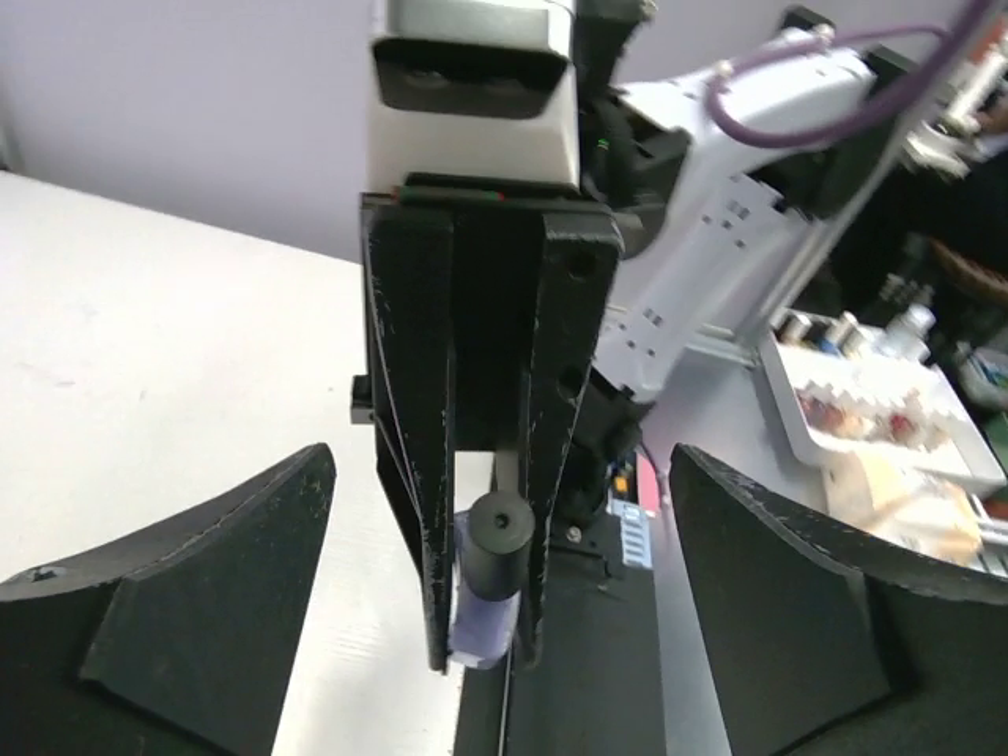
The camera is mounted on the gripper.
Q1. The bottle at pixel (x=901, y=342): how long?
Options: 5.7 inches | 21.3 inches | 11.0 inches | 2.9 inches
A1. 2.9 inches

